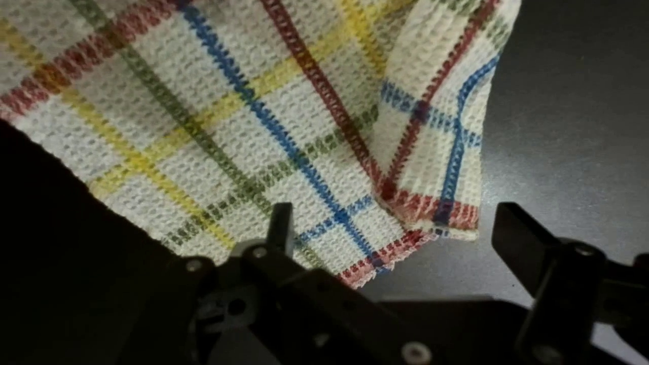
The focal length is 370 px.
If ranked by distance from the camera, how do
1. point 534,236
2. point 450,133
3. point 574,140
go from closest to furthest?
1. point 534,236
2. point 450,133
3. point 574,140

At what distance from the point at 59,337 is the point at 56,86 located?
141 millimetres

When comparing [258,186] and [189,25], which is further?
[258,186]

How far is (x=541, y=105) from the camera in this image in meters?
0.200

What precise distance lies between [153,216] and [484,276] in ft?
0.701

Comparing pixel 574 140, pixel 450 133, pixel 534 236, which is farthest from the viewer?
pixel 574 140

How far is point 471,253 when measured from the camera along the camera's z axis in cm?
24.4

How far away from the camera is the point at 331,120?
17.5cm

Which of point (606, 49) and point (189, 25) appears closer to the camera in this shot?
point (189, 25)

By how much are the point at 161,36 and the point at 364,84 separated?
0.086 meters

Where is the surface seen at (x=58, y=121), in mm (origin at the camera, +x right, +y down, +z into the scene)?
(-108, -25, 149)

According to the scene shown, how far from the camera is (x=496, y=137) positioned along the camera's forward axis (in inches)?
8.00

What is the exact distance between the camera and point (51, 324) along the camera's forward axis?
196 mm

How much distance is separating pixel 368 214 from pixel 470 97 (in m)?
0.080

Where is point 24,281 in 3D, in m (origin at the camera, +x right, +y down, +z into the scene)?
(-0.147, 0.048, 0.181)

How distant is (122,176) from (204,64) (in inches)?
2.48

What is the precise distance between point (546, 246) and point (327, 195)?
102mm

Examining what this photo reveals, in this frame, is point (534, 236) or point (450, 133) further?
point (450, 133)

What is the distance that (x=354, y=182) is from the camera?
0.194 metres

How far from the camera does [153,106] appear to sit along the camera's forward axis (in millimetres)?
154

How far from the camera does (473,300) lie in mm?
97

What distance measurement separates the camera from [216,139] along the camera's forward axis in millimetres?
167

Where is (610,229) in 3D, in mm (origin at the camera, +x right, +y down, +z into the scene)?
(199, 33, 262)
